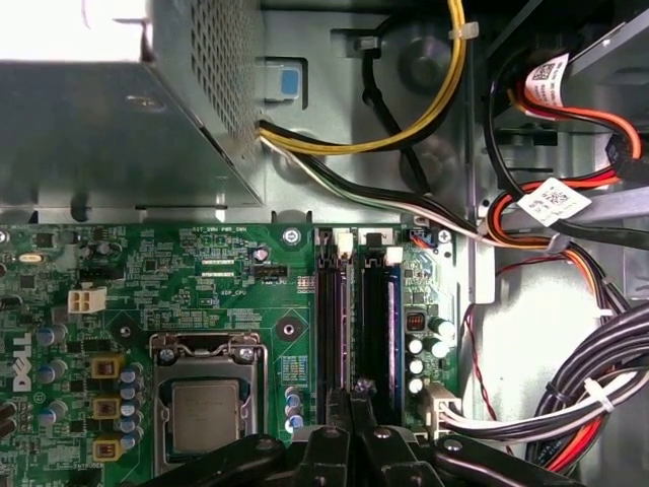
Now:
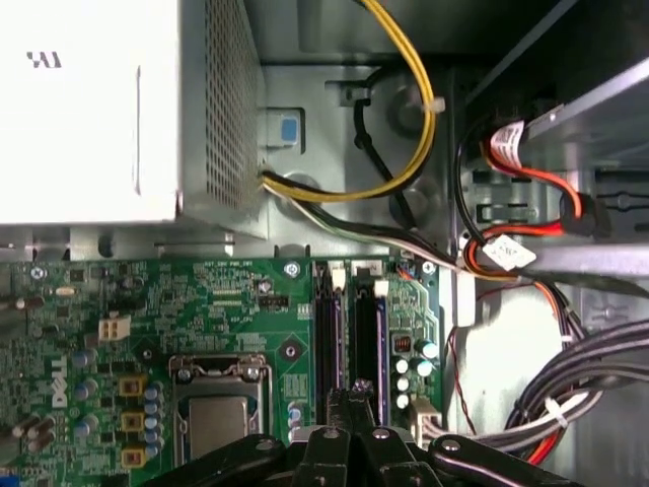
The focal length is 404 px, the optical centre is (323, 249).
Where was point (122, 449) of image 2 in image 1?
[94, 440]
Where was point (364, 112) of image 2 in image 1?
[374, 64]
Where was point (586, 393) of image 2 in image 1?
[634, 372]
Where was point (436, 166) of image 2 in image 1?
[452, 127]
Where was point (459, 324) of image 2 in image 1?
[477, 301]
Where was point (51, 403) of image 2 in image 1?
[12, 387]
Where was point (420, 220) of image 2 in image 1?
[434, 186]
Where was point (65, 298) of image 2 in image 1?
[30, 266]
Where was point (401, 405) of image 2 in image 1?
[413, 390]
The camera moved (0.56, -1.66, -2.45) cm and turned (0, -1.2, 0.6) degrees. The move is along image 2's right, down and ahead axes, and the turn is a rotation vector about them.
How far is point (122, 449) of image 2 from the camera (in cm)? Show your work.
In image 1: (94, 440)
Lens distortion: small
Corrected for the turn = (94, 440) rotated by (0, 1.2, -0.6) degrees = (107, 440)
Parallax in x = 107 - 122 = -15 px
Pixels from centre = 107 - 323 = -216 px
Depth = (focal length · move right - pixels from centre · move ahead) / parallax = (404 · 0.56 - (-216) · (-2.45)) / (-15) = (226.24 - 529.2) / (-15) = -302.96 / (-15) = 20.2 cm
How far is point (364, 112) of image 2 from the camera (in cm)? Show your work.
In image 1: (374, 64)
Lens distortion: small
Corrected for the turn = (374, 64) rotated by (0, 1.2, -0.6) degrees = (381, 63)
Parallax in y = 63 - 112 = -49 px
Pixels from centre = 63 - 249 = -186 px
Depth = (focal length · move down - pixels from centre · move ahead) / parallax = (404 · (-1.66) - (-186) · (-2.45)) / (-49) = (-670.64 - 455.7) / (-49) = -1126.34 / (-49) = 23.0 cm
